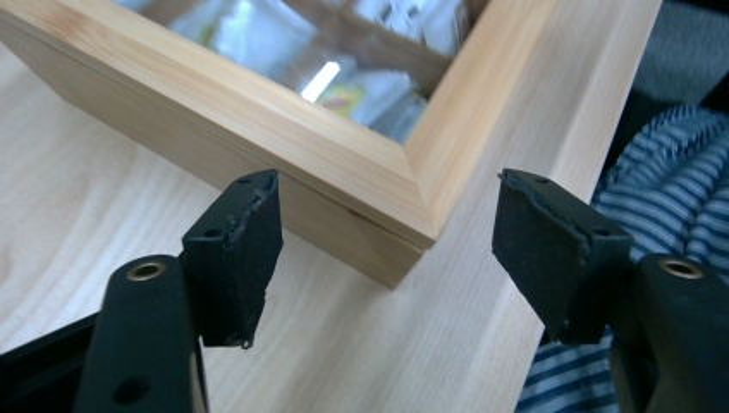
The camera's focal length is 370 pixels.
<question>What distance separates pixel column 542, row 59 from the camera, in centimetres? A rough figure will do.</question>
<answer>about 26 cm</answer>
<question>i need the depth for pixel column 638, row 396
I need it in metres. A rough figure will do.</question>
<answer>about 0.06 m</answer>
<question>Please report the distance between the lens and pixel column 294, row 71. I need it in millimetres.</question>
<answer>about 165 mm</answer>
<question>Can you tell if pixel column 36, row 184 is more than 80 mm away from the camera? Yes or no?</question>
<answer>yes</answer>
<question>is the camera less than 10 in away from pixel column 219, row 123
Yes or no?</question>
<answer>yes</answer>
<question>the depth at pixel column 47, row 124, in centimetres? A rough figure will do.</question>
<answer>about 22 cm</answer>
